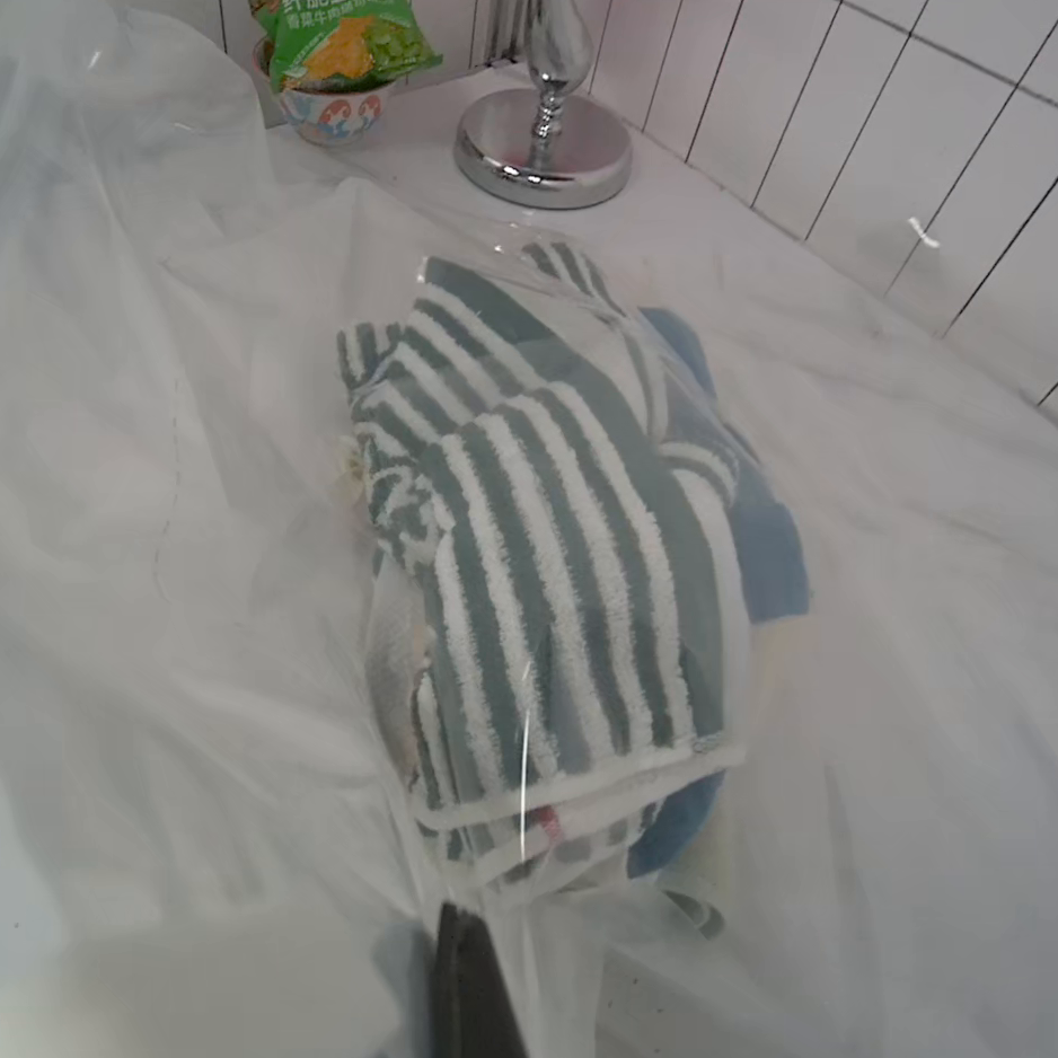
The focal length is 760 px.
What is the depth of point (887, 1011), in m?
0.300
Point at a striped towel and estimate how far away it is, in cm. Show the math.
Location: (545, 490)
Edges: (414, 586), (730, 538)
Size in pixels = √((730 - 414)² + (586 - 538)²) = 320 px
Real size ≈ 11.3 cm
Depth = focal length · real size / size in pixels = 760 · 11.3 / 320 = 26.8 cm
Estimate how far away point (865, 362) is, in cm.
55.0
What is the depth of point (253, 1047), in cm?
7.5
